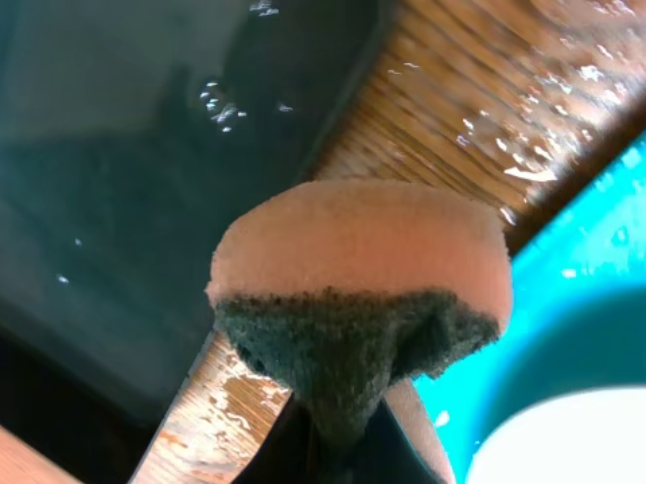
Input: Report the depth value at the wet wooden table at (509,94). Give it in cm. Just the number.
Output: 15.3
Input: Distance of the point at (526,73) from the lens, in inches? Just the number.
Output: 5.9
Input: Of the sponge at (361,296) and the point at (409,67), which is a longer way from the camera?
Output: point at (409,67)
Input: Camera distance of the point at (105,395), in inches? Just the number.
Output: 9.9
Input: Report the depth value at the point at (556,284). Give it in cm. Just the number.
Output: 16.6
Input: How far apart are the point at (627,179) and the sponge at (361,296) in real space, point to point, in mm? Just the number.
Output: 135
